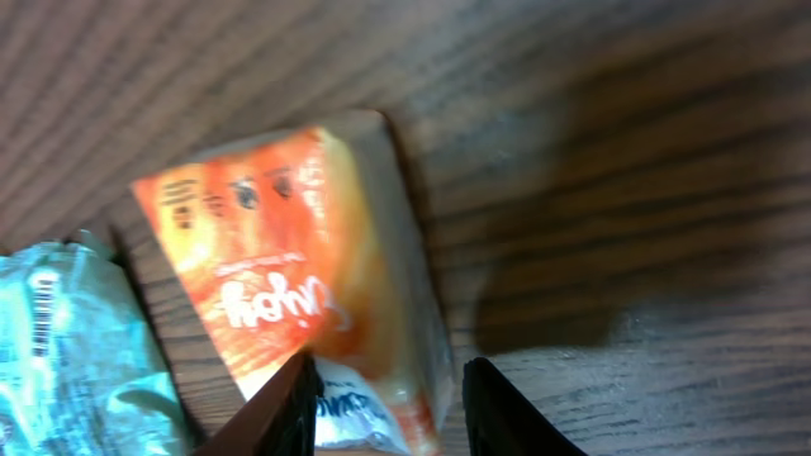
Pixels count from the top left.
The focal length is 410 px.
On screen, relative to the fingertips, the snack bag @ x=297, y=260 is higher.
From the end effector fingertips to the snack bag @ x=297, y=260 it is 3.8 centimetres.
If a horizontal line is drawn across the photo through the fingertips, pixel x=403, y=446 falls below it.
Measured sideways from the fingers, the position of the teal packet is 10.1 centimetres to the left.
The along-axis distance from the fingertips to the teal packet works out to 2.4 centimetres.
